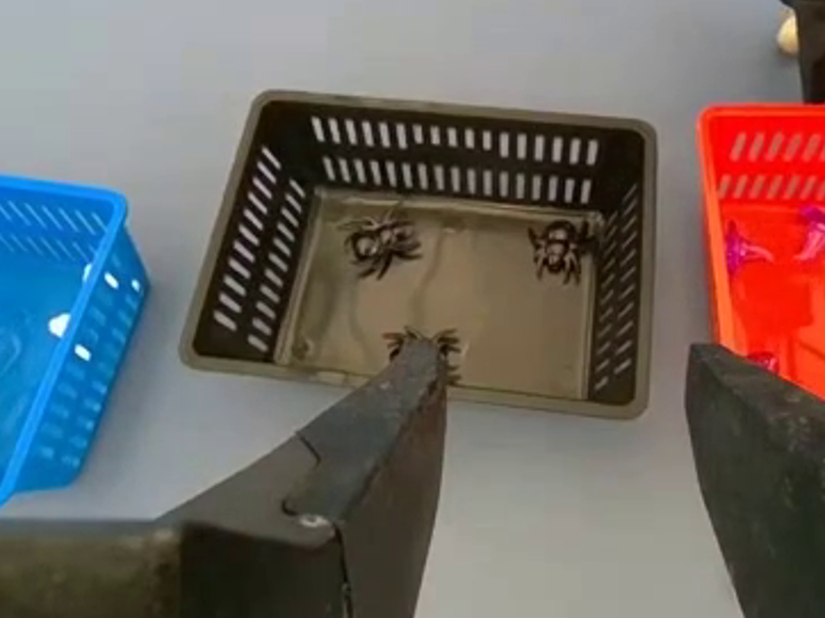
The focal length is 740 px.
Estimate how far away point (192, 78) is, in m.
0.360
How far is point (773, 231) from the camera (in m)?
0.311
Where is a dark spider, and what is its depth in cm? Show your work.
Position in the image: (566, 240)
Edge pixels: (557, 221), (570, 281)
Size in pixels = √((570 − 557)² + (281 − 221)²) = 61 px
Physical size ≈ 2.6 cm
Distance = focal length × physical size ÷ size in pixels = 740 × 2.6 ÷ 61 = 31.5 cm
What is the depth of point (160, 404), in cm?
29.2
